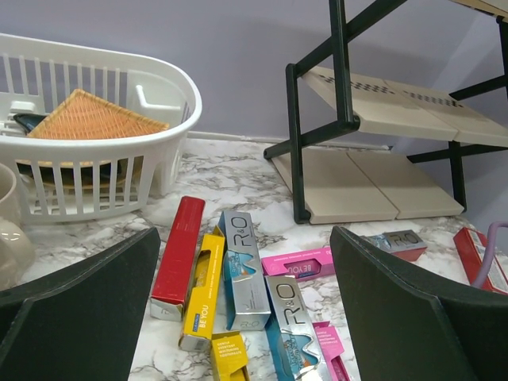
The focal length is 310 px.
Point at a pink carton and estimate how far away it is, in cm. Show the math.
Pixel: (309, 265)
Endpoints: (295, 252), (300, 280)
Size in the image = sqrt((300 - 295)^2 + (280 - 252)^2) = 28 px
Real size ≈ 4.6 cm
Distance from the camera = focal length * real size / size in the image = 310 * 4.6 / 28 = 50.9 cm
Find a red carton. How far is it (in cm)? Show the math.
Pixel: (170, 290)
Endpoints: (163, 254), (192, 262)
Size in the image = sqrt((192 - 163)^2 + (262 - 254)^2) = 30 px
Real size ≈ 4.0 cm
Distance from the camera = focal length * real size / size in the image = 310 * 4.0 / 30 = 41.3 cm
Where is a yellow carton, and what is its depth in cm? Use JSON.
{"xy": [200, 313], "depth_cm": 37.3}
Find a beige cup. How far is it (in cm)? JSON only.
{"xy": [17, 249], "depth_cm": 29.0}
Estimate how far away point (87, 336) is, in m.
0.086
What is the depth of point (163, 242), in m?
0.483
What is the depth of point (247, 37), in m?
0.672
